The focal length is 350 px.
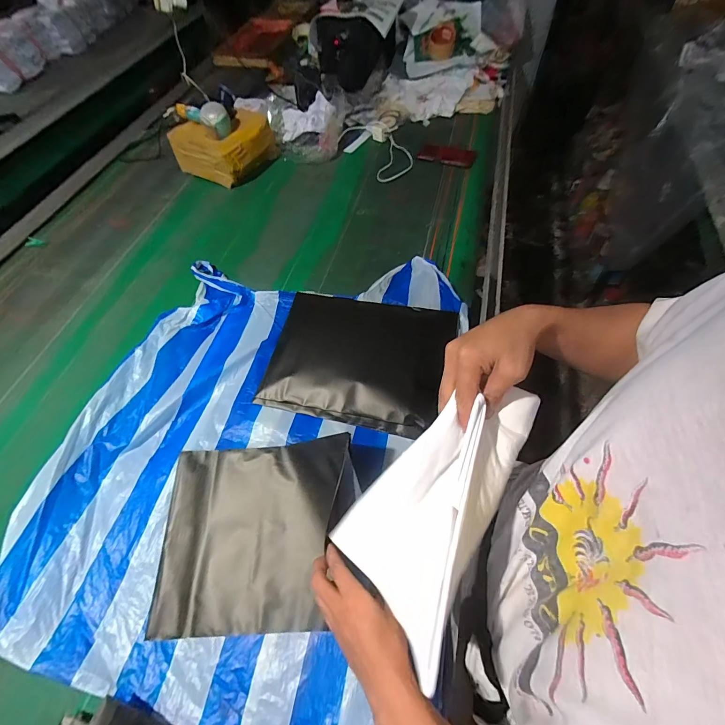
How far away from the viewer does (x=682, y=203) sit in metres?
0.925

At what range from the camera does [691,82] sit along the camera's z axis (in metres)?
1.017

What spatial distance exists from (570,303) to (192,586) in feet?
6.324

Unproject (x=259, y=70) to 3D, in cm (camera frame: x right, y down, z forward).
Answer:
(-38.4, -109.0, 129.1)

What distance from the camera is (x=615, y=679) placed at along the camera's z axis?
0.197m

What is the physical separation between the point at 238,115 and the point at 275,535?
3.523 ft

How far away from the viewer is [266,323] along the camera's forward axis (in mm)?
729

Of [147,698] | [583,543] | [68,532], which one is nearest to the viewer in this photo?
[583,543]

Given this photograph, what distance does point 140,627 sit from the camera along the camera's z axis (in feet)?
1.587

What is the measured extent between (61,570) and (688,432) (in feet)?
2.461

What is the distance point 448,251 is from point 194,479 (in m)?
0.713

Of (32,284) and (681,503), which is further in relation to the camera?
(32,284)

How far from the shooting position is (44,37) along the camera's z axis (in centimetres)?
147.9

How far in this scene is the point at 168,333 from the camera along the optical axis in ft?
2.299

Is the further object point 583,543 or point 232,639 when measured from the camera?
point 232,639

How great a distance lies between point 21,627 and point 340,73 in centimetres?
146.5

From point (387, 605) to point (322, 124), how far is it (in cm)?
118.5

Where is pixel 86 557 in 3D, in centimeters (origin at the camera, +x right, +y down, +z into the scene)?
(-41.7, 29.6, 52.4)

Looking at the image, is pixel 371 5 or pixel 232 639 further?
pixel 371 5

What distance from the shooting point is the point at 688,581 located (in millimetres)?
184

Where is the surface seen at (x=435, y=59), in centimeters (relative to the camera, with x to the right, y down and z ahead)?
(23.2, -95.9, 109.7)

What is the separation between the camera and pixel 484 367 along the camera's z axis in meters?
0.342

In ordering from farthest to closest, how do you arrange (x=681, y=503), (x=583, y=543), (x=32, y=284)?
(x=32, y=284) → (x=583, y=543) → (x=681, y=503)
